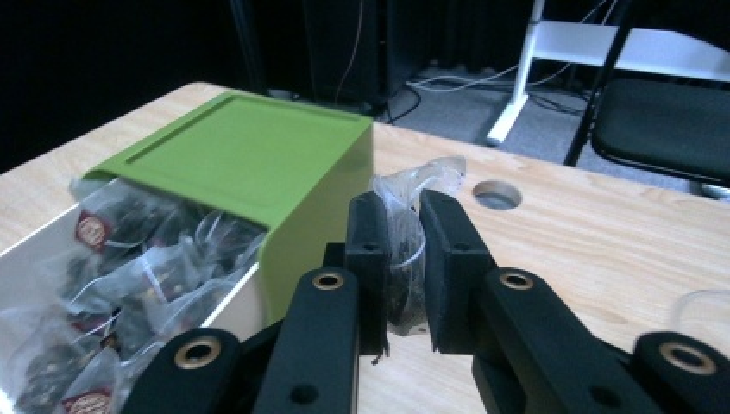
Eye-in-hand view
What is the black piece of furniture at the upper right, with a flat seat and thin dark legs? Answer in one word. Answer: Chair
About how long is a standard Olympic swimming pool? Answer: 50 metres
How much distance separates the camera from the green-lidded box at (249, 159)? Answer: 238mm, roughly.
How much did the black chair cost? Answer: The photo can't show what the chair cost.
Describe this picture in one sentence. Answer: A black gripper holds a small see-through bag above a wooden table, beside a green and white container filled with similar bags.
